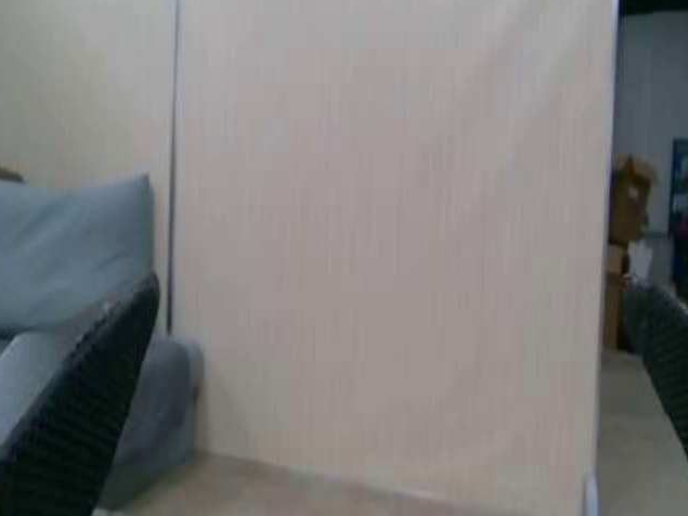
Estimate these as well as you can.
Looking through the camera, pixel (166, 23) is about 1.7 meters away.
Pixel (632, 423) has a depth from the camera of 2.4 meters.
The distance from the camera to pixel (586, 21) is 1.4 meters.
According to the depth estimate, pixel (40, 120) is 1.8 meters from the camera.
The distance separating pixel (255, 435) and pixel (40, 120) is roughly 1.1 meters.
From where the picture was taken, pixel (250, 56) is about 1.6 meters away.
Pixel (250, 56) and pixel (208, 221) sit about 0.4 meters from each other.
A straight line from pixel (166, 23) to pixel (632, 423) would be 2.3 meters long.
